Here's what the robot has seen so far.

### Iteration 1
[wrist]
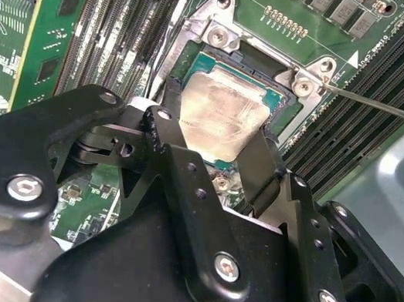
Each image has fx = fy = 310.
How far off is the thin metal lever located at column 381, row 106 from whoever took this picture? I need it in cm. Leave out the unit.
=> 14.9
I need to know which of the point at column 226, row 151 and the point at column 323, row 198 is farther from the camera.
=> point at column 323, row 198

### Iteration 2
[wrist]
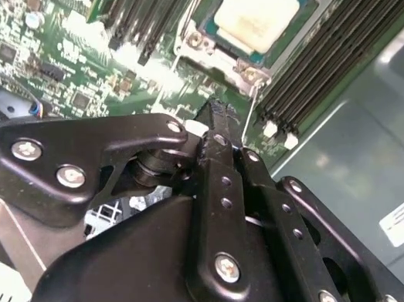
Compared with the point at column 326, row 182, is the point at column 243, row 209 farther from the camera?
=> no
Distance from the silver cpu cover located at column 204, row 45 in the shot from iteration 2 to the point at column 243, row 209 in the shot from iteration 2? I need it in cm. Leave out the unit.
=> 14.7
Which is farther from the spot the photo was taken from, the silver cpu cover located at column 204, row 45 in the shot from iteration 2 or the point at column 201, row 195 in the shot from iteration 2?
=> silver cpu cover located at column 204, row 45 in the shot from iteration 2
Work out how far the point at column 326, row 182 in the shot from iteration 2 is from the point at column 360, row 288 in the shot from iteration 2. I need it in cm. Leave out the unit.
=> 12.3
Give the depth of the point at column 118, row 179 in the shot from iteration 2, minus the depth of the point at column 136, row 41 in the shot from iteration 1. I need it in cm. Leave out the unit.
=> -2.7
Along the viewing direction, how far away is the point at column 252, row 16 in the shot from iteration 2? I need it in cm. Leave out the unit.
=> 18.9
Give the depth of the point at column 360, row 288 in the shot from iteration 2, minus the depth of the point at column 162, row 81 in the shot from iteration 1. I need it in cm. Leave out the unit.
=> -5.3
